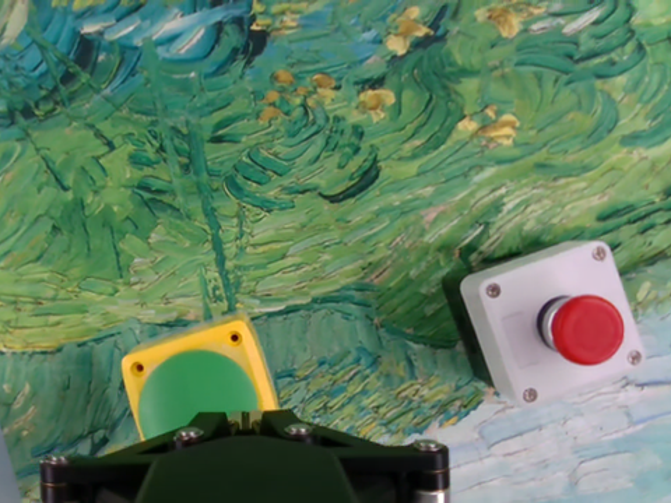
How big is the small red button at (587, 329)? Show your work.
True size ≈ 3.3 cm
Opposite edges: (551, 329), (622, 329)
Size in the image = 622 - 551 = 71 px
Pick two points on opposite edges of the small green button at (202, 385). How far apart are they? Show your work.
True size ≈ 5.4 cm
Opposite edges: (140, 402), (245, 374)
Size in the image = √((245 - 140)² + (402 - 374)²) = 109 px
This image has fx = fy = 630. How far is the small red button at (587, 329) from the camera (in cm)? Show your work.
Distance = focal length × true size / size in the image = 630 × 3.3 / 71 = 29.3 cm
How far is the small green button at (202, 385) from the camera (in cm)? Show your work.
Distance = focal length × true size / size in the image = 630 × 5.4 / 109 = 31.2 cm
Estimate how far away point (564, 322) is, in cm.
30.8
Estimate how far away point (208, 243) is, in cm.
40.0
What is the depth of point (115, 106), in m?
0.399
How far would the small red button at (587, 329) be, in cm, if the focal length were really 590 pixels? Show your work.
Distance = focal length × true size / size in the image = 590 × 3.3 / 71 = 27.4 cm
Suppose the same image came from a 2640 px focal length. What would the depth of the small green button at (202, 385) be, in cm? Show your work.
Distance = focal length × true size / size in the image = 2640 × 5.4 / 109 = 130.8 cm
